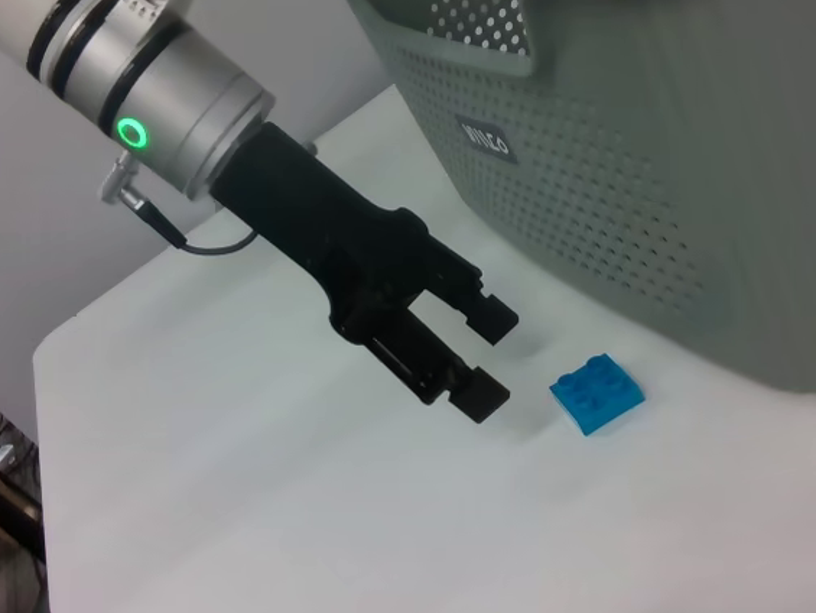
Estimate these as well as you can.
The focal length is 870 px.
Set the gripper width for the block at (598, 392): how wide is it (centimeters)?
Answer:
3.1 centimeters
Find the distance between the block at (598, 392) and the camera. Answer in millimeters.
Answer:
395 millimeters
